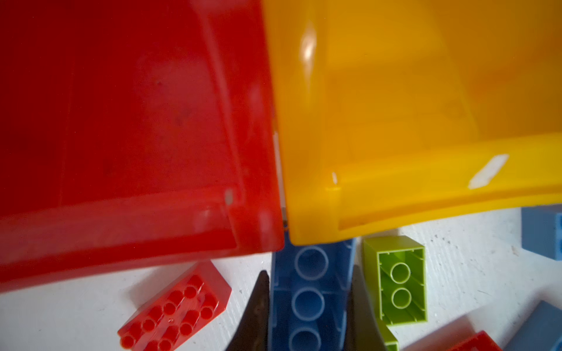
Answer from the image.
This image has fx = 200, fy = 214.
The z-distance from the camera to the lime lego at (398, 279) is 0.131 metres.
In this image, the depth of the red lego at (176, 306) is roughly 0.122 metres.
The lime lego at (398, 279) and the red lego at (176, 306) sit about 0.144 metres from each other.
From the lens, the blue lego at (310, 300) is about 0.073 metres away.
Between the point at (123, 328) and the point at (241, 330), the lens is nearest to the point at (241, 330).
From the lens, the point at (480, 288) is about 0.154 metres away.
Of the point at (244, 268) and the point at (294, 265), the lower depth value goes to the point at (294, 265).
